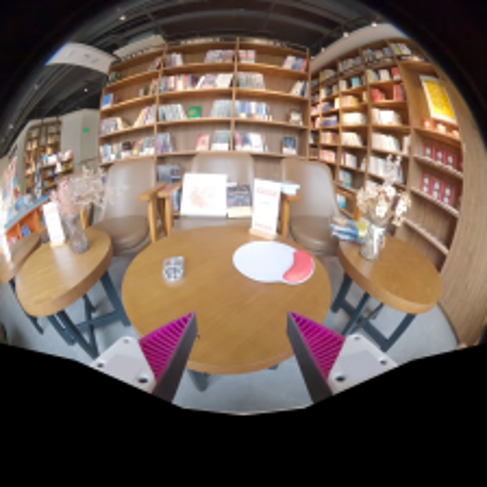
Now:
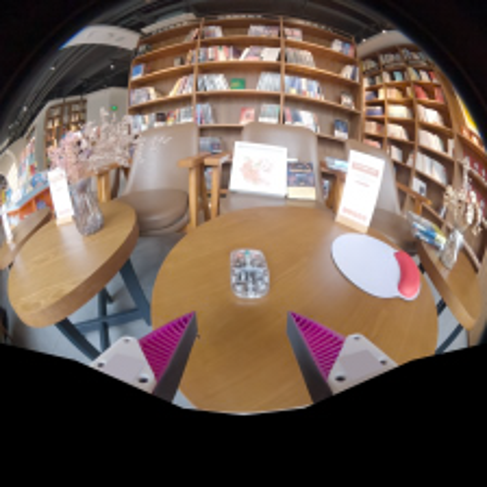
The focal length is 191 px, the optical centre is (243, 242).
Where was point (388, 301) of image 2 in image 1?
[269, 284]
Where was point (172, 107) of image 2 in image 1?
[137, 136]
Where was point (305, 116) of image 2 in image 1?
[254, 138]
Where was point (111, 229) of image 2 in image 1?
[94, 249]
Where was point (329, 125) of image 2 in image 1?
[278, 143]
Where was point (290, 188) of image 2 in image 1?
[229, 208]
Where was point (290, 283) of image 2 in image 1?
[197, 274]
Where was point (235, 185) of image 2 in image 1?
[185, 210]
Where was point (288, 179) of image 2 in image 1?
[227, 201]
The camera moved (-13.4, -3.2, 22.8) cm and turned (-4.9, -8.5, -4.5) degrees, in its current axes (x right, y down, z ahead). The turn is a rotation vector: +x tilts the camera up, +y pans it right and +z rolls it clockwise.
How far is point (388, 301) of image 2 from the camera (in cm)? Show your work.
In image 1: (269, 284)
Lens distortion: too large to triangulate
Estimated depth ≈ 26.3 cm
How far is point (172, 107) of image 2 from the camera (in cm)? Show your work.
In image 1: (137, 136)
Lens distortion: too large to triangulate
Estimated depth ≈ 167.6 cm
